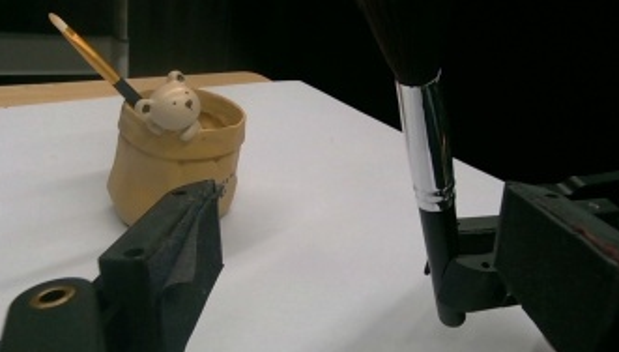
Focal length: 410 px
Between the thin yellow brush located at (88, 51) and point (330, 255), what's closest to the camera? the thin yellow brush located at (88, 51)
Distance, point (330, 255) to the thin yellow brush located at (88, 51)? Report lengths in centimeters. 19.5cm
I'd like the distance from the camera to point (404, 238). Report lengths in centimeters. 33.2cm
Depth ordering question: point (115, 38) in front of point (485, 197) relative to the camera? no
